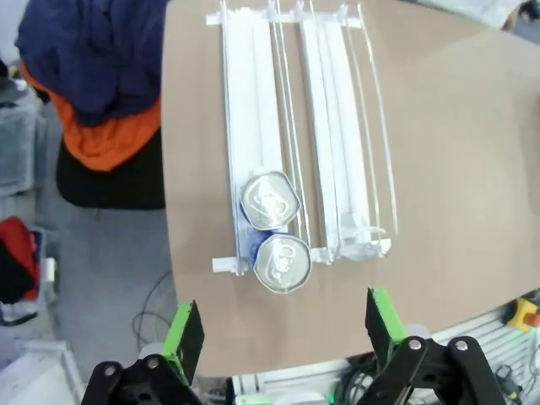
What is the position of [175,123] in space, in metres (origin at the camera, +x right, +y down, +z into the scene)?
(-0.135, -0.128, 0.383)

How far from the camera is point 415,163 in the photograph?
43.0 centimetres

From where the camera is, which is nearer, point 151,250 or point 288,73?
point 288,73

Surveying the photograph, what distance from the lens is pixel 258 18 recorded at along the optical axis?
0.396 m

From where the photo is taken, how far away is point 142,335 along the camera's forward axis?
4.036ft

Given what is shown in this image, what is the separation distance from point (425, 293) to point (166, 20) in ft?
1.930

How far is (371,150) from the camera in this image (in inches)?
16.50

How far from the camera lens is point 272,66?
15.66 inches

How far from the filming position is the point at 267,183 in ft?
0.843

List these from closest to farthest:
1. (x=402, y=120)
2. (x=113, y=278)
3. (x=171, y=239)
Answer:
(x=171, y=239)
(x=402, y=120)
(x=113, y=278)

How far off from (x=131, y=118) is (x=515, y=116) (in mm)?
995

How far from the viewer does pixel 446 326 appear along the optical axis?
1.443 feet

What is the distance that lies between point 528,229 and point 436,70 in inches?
14.41

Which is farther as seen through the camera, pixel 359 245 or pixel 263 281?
pixel 359 245

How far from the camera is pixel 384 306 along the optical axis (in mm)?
118

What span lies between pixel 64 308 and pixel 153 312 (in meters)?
0.475

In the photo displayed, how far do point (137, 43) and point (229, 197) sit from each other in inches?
21.89

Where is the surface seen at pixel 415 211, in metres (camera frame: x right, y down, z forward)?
(0.211, -0.010, 0.429)

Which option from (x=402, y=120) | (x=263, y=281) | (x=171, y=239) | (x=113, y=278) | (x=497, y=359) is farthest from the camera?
(x=113, y=278)

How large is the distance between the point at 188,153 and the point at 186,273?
0.159 metres

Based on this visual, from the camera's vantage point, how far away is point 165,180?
0.381 metres

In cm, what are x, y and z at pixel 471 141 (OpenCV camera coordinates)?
(34.1, -13.5, 44.7)

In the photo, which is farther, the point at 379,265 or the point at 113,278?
the point at 113,278
